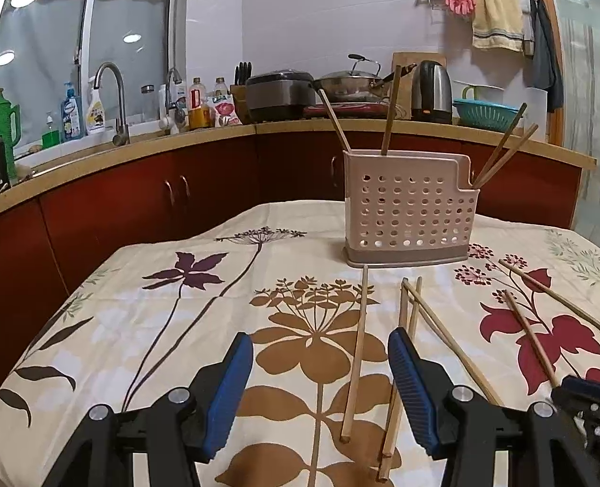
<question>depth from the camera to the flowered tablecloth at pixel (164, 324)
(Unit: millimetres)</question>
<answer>About 289 mm.</answer>
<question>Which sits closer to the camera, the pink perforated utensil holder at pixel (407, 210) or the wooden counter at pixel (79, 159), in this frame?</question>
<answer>It's the pink perforated utensil holder.</answer>
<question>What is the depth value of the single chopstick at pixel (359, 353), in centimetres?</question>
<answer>It's roughly 24 cm from the lens.</answer>
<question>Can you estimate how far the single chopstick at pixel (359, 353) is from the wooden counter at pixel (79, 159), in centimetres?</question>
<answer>Close to 72 cm.</answer>
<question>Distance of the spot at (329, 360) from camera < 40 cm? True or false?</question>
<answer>True.</answer>
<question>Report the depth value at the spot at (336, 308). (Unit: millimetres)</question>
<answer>304 mm or so.</answer>
